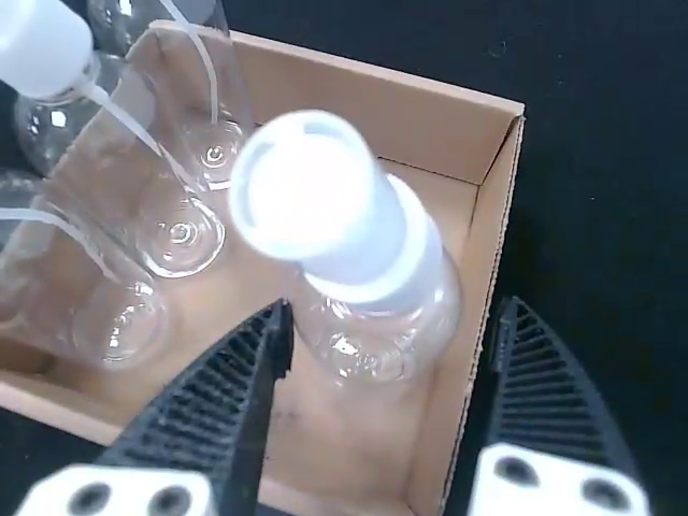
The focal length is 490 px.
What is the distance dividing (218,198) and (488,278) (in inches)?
4.89

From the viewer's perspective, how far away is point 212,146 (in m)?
0.223

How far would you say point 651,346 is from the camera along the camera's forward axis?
19.3 centimetres

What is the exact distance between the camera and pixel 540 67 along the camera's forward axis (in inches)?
9.71

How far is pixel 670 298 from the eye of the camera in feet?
0.656

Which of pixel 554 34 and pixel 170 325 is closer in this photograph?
pixel 170 325

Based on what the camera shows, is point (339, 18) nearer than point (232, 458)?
No

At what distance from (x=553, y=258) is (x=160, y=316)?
0.165m

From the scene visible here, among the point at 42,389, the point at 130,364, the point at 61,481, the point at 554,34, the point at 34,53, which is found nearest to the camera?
the point at 61,481

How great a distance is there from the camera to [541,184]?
22.1 cm

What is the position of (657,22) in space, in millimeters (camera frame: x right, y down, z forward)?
(169, -122, 257)

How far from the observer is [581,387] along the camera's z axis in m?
0.093

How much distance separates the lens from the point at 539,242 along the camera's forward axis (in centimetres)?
21.1

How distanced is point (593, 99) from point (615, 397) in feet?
0.463

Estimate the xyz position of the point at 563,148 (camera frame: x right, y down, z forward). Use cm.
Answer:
(10.5, -4.8, 22.8)

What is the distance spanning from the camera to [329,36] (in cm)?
25.8

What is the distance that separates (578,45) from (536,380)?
0.724ft

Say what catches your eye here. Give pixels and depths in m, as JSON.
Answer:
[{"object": "brown cardboard box", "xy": [473, 129], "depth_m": 0.189}]
